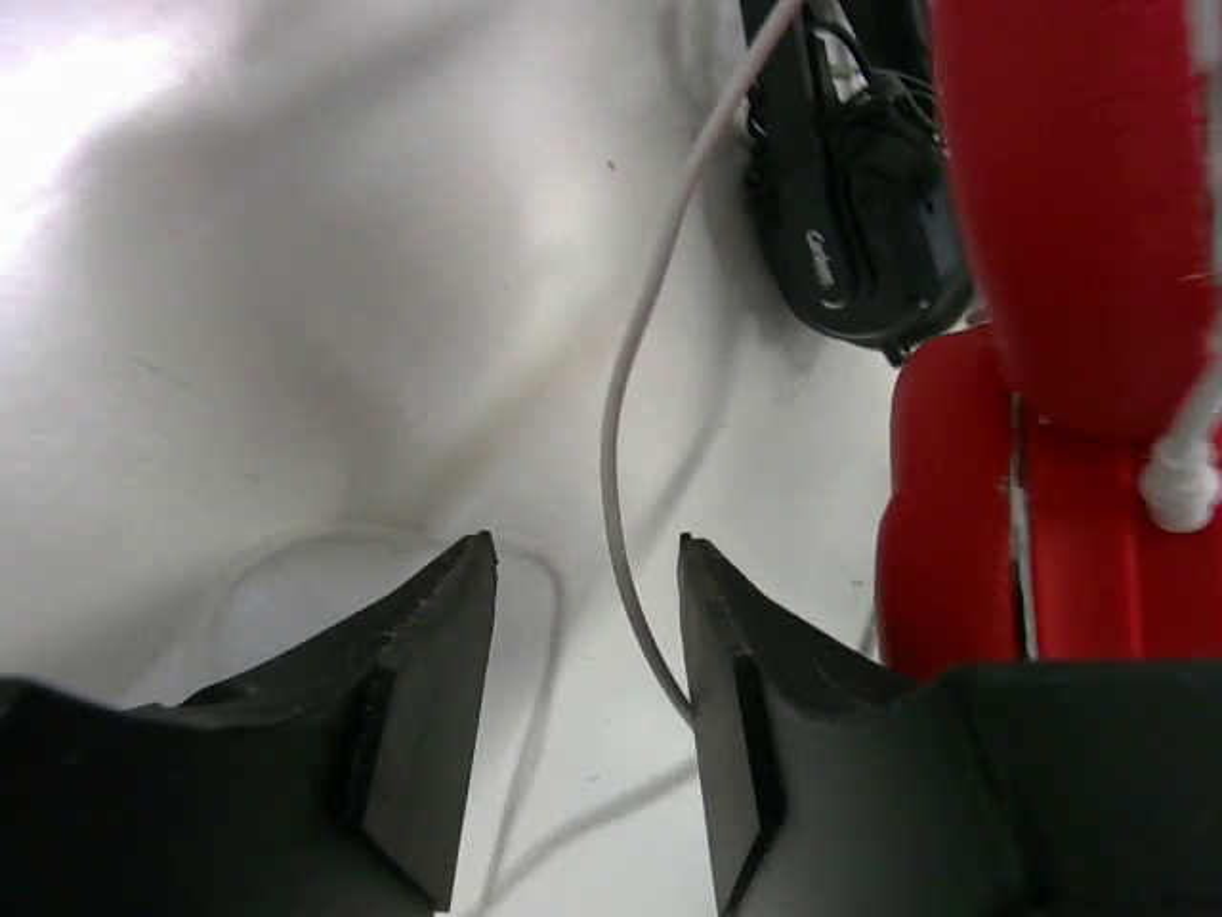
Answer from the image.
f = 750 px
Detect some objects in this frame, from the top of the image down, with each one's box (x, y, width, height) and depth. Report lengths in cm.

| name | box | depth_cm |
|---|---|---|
| white cable | [1138, 0, 84, 533] | 8.9 |
| red plastic object | [930, 0, 284, 439] | 7.0 |
| red plastic object | [876, 329, 142, 349] | 10.3 |

